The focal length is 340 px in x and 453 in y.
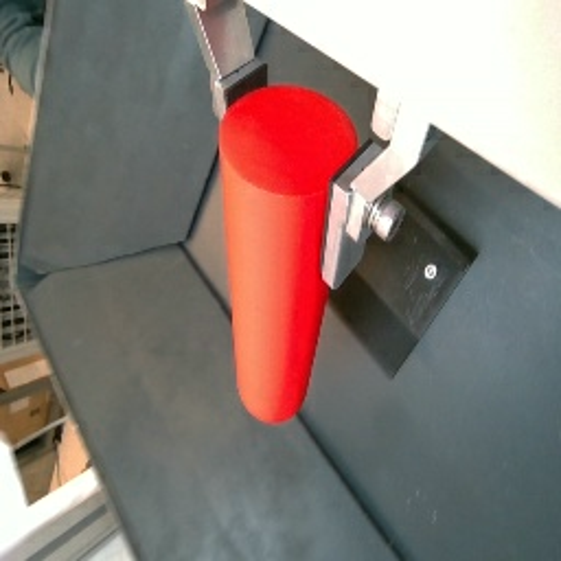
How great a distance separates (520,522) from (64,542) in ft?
1.539

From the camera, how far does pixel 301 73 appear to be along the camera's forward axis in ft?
1.204

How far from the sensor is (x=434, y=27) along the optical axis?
0.217ft

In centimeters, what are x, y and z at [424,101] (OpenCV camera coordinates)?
(3.3, -2.9, 7.4)

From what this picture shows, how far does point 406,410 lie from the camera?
338mm

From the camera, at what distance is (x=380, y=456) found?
0.358 m

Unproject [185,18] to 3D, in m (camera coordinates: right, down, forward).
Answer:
(-0.098, -0.215, 0.372)

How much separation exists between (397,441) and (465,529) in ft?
0.263

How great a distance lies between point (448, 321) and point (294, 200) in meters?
0.257

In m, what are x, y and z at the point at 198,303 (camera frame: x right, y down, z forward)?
(-0.102, 0.023, 0.460)

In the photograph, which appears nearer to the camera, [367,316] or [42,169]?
[367,316]

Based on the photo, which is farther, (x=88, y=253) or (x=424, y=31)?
(x=88, y=253)

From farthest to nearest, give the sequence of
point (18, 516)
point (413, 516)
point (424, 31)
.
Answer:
point (18, 516) → point (413, 516) → point (424, 31)

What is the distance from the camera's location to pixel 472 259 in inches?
10.75

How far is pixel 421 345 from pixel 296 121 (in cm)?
25.7

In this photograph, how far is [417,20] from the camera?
0.068 m

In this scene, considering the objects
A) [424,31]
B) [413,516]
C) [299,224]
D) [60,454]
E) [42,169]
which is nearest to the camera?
[424,31]

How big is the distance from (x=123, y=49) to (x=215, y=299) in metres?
0.246

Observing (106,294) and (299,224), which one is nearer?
(299,224)

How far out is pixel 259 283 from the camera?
5.37 inches

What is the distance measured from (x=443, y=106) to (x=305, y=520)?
0.365 metres

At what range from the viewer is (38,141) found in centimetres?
41.5

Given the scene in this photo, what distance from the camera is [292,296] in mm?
139
